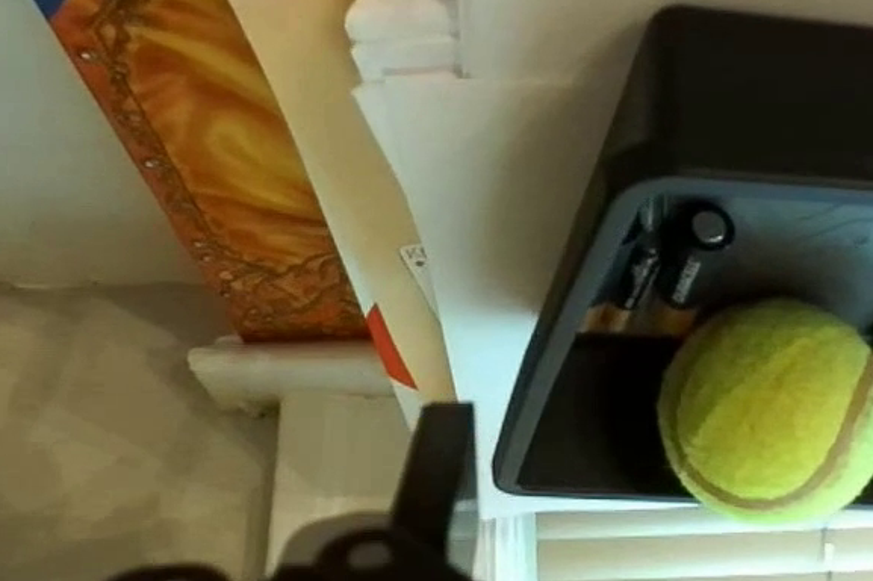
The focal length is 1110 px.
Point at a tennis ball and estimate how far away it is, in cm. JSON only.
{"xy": [776, 418], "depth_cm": 28.6}
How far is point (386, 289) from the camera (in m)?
0.339
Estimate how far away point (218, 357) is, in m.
0.471
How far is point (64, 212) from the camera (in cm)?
48.1
